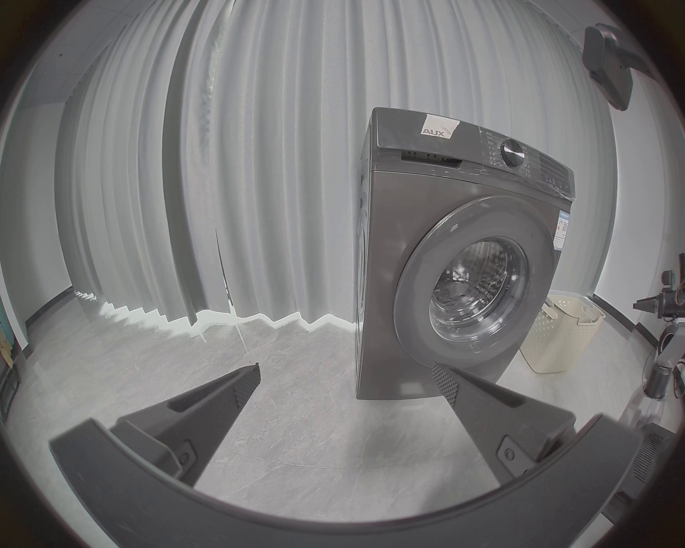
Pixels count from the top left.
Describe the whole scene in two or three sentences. A dark grey front-loading washing machine with a round door and a control knob stands on a light, marbled floor, with a cream basket beside it on the right. Pale pleated curtains hang behind it, with light showing along their lower edge. The two dark jaws of a gripper reach in from the bottom, and some dark equipment is visible at the right edge.
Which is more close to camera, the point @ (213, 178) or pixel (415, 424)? pixel (415, 424)
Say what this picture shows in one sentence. A fisheye view from a gripper shows a dark grey front-loading washing machine standing on a pale floor in front of long, light grey curtains.
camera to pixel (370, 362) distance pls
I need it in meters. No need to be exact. 0.49 m
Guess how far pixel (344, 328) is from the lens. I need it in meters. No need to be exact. 0.98 m
